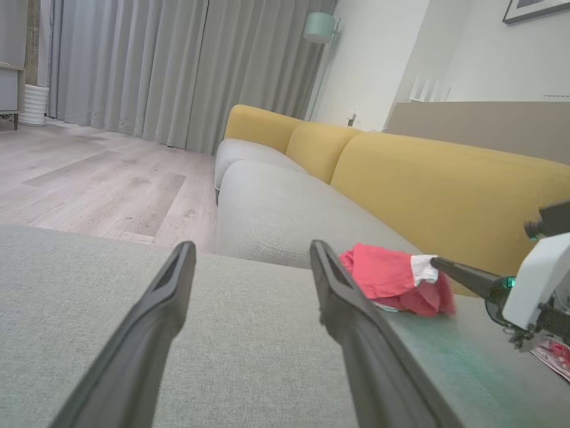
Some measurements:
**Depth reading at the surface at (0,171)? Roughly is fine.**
4 ft

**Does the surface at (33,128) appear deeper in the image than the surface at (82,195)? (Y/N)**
Y

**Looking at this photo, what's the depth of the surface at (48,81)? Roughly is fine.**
9 ft

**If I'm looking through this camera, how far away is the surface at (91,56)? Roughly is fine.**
10 ft

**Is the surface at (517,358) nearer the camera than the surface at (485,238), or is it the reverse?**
the surface at (517,358)

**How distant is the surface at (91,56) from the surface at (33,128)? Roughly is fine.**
4 ft

